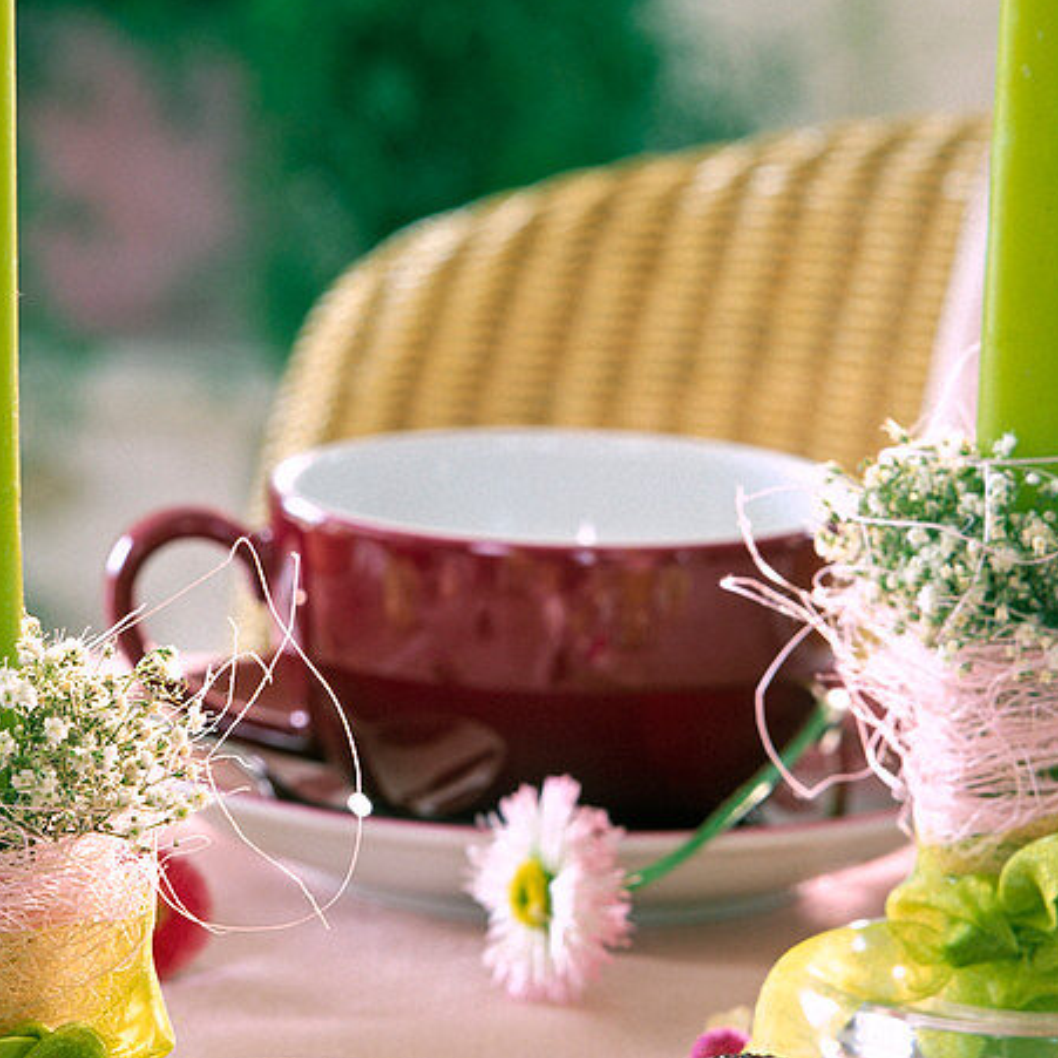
What's the straight distance from the maroon ceramic cup at x=521, y=611 over to the white saucer at x=444, y=857? Round it.
=> Around 0.05 metres
how long is the maroon ceramic cup at x=521, y=611
Round it.
=> Around 0.14 metres
